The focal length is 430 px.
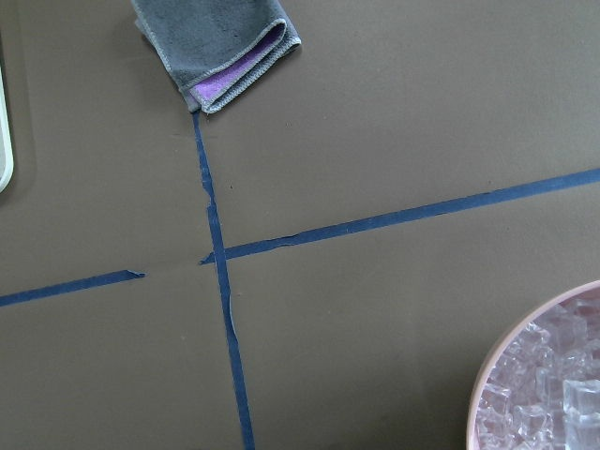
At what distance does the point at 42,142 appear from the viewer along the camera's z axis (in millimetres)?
434

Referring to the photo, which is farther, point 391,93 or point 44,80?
point 44,80

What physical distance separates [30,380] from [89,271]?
118 millimetres

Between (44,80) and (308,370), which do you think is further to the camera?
(44,80)

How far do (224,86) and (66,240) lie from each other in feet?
0.70

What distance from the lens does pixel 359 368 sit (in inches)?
13.90

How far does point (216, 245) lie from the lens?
0.39 m

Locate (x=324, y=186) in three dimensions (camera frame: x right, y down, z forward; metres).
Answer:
(0.020, -0.032, 0.373)

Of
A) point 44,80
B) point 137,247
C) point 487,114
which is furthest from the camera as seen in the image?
point 44,80

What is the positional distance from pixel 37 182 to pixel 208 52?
0.21 m

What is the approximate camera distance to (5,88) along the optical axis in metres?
0.45

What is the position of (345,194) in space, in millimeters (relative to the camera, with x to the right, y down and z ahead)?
(38, -25, 369)

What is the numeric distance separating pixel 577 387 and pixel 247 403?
0.24m

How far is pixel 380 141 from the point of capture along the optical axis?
36.8cm

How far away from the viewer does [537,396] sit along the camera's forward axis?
0.28 meters

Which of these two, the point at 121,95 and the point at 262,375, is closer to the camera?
the point at 262,375

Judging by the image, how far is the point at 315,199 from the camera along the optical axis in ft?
1.23

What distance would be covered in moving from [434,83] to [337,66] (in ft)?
0.28

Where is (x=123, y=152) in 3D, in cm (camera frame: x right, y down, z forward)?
(-17.0, -6.8, 41.5)

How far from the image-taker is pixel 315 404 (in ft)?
1.17

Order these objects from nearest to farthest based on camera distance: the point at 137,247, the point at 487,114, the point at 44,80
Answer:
the point at 487,114
the point at 137,247
the point at 44,80

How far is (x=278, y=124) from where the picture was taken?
387mm

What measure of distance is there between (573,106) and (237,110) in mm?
278
